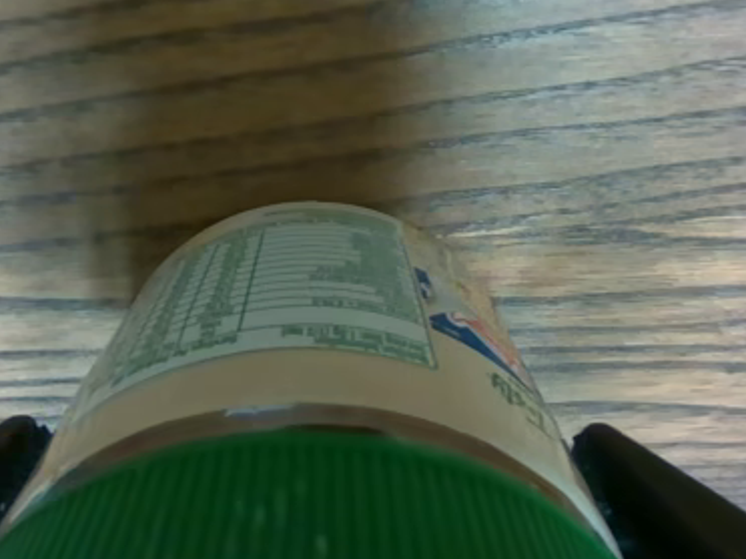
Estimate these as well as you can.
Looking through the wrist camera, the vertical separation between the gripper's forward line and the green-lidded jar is one inch up.
